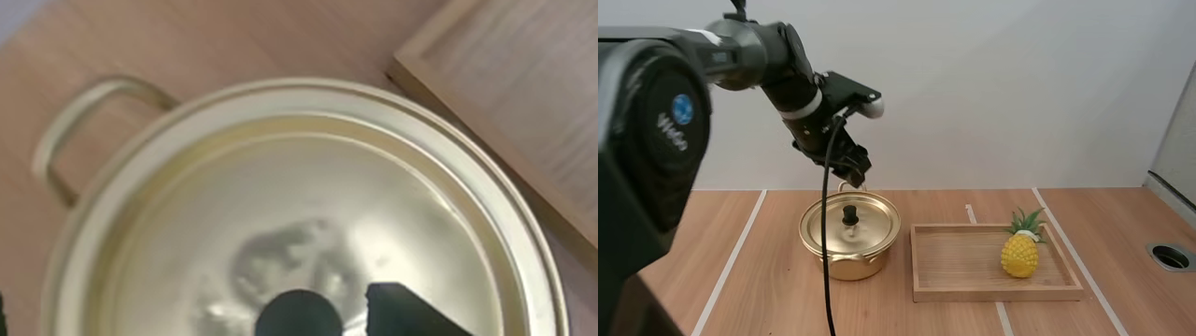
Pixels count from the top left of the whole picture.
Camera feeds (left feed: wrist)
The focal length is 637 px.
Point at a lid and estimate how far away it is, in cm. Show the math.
Position in the image: (219, 219)
Endpoints: (41, 318), (567, 318)
Span in the image = 567 - 41 = 526 px
Real span ≈ 17.4 cm
Depth = focal length * real span / span in the image = 637 * 17.4 / 526 = 21.1 cm
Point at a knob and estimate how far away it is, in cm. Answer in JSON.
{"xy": [299, 333], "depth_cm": 18.2}
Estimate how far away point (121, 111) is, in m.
0.309
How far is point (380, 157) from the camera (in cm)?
22.2
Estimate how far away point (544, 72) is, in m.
0.281
